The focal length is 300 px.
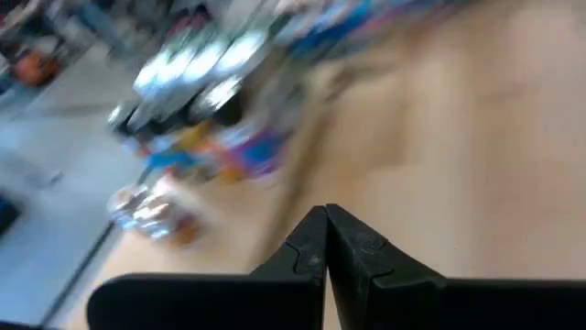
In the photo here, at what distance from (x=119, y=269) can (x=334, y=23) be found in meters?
0.42

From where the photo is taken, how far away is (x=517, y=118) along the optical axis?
0.936 ft

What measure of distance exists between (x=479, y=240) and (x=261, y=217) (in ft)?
0.62

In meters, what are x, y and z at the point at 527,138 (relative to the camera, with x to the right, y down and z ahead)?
(0.214, -0.026, 0.270)

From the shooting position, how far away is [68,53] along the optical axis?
3664 millimetres

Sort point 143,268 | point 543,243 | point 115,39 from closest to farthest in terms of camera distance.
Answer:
point 543,243 < point 143,268 < point 115,39

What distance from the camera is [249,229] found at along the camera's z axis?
282 mm

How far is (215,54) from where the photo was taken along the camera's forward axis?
0.28 meters

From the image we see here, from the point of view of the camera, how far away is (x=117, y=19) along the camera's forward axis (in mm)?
3151

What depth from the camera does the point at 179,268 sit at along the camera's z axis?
0.29 m

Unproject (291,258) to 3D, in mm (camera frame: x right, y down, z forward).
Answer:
(-1, 20, 66)

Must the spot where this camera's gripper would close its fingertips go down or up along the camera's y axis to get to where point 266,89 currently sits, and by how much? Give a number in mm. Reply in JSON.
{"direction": "up", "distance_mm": 91}

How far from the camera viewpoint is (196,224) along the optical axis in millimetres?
307

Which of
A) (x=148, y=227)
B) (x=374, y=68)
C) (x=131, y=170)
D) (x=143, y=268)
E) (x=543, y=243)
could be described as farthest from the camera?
(x=131, y=170)

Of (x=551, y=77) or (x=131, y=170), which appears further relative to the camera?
(x=131, y=170)

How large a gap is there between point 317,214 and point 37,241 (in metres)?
2.71

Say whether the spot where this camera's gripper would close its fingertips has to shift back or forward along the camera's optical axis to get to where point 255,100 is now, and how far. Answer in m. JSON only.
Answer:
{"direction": "forward", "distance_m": 0.130}

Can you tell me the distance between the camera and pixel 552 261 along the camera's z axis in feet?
0.69

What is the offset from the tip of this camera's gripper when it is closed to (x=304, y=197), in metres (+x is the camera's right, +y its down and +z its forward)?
(0.000, 0.014, 0.225)

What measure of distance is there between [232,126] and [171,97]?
72 millimetres

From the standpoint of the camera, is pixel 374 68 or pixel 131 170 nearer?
pixel 374 68

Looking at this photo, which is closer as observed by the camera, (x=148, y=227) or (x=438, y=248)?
(x=438, y=248)

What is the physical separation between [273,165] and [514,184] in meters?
0.21

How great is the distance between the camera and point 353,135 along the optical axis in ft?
1.17

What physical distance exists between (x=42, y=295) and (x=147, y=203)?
204.5 centimetres

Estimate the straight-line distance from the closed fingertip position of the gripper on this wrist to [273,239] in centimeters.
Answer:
16.9

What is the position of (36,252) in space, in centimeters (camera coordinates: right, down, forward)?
(-174.3, 57.1, 197.5)
